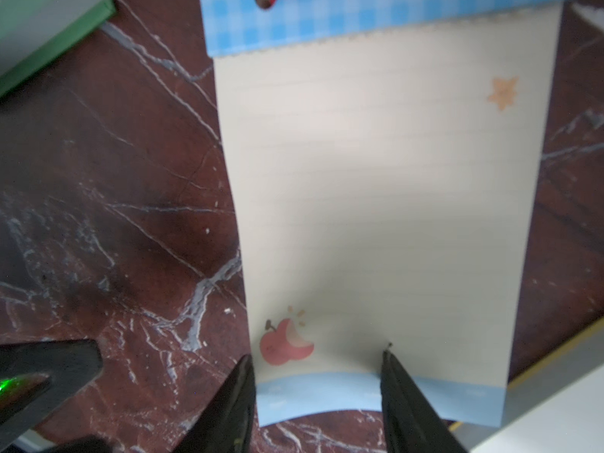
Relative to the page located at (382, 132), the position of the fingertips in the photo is lower.
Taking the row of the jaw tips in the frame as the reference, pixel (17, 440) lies below it.
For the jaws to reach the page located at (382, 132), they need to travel 1.9 centimeters right, 7.5 centimeters up and 1.7 centimeters forward.
